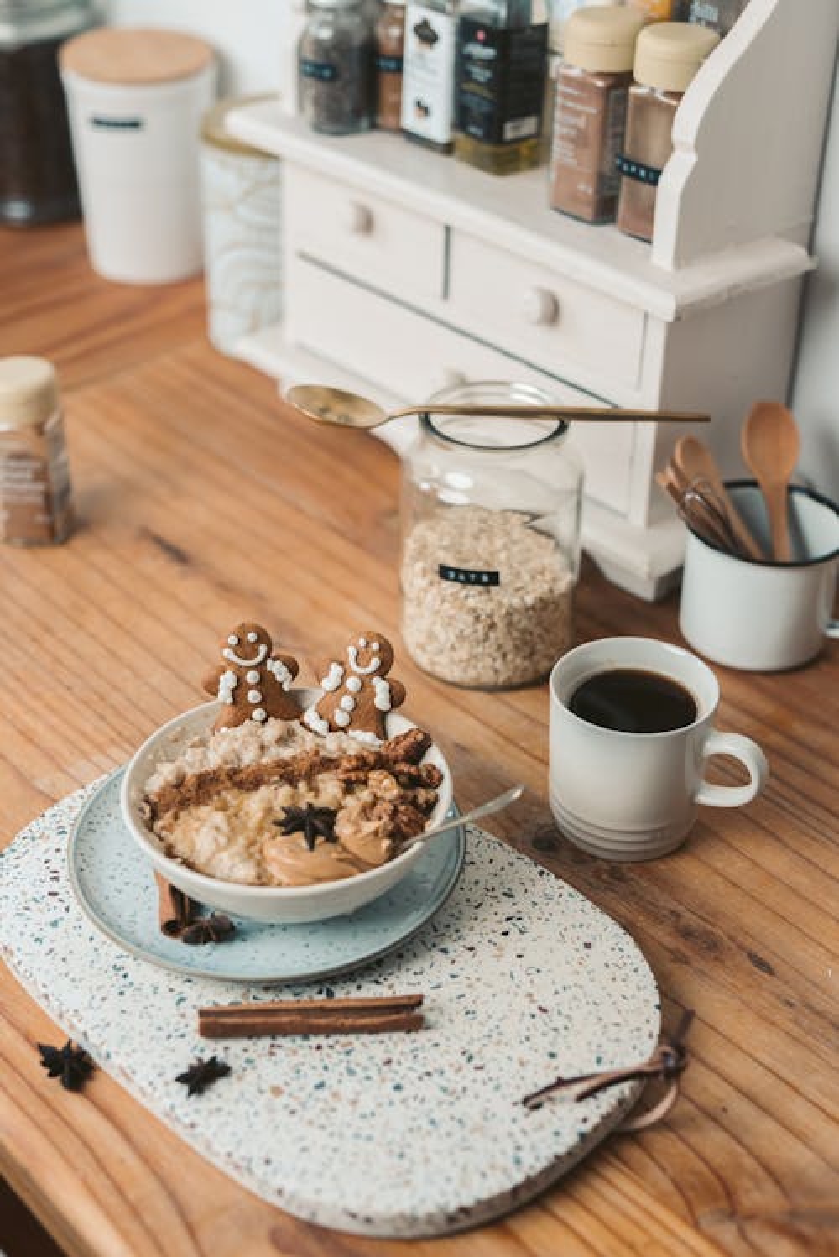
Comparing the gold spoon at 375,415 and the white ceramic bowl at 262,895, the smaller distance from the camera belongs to the white ceramic bowl.
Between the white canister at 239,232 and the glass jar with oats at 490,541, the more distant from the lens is the white canister.
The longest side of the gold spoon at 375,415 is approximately 21.8 centimetres.
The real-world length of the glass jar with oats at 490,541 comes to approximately 15.6 centimetres.
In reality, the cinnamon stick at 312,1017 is 1.3 centimetres wide.
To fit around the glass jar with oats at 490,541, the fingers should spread 8.9 centimetres.
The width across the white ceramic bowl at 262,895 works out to 12.3 centimetres.
